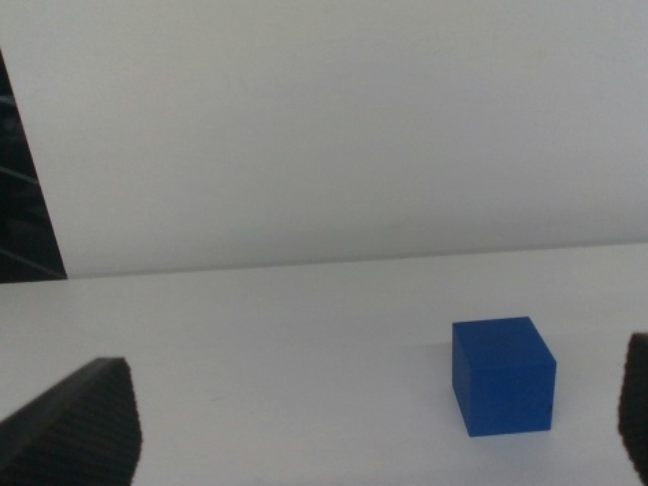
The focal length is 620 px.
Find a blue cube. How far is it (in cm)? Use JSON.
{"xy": [503, 374], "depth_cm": 35.5}
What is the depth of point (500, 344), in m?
0.37
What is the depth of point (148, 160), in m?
0.59
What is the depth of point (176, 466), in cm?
36.9
